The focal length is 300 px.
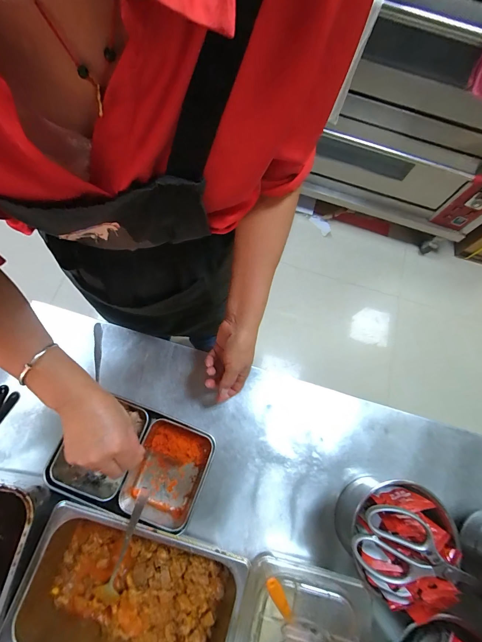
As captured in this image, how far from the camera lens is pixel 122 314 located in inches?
23.52

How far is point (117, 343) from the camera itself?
0.55 meters

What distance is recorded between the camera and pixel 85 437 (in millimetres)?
333

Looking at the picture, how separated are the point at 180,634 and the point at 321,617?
18.3cm

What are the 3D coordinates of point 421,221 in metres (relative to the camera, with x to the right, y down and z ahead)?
(0.946, -0.523, 1.551)

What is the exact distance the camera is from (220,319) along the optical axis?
682mm

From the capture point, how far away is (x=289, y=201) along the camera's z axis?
0.40m

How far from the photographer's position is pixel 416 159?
4.191 ft

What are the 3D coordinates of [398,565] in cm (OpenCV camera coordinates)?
(21.4, 33.1, 40.1)

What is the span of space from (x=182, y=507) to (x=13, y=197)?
0.47 metres

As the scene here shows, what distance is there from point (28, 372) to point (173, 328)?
36.7 centimetres

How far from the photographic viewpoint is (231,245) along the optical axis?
18.56 inches

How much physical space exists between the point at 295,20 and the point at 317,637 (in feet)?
1.97

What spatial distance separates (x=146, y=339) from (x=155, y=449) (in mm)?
195

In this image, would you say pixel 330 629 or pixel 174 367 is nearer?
pixel 330 629

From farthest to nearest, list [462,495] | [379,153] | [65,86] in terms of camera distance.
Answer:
1. [379,153]
2. [462,495]
3. [65,86]

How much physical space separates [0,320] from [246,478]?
417 mm

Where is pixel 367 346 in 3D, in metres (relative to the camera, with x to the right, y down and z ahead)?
(0.636, 0.129, 1.490)

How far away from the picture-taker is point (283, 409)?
53.0cm

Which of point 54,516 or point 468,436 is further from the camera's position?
point 468,436

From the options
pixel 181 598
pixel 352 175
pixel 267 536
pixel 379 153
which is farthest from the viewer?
pixel 352 175

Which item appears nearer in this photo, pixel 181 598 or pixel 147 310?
pixel 181 598

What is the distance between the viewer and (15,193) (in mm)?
224
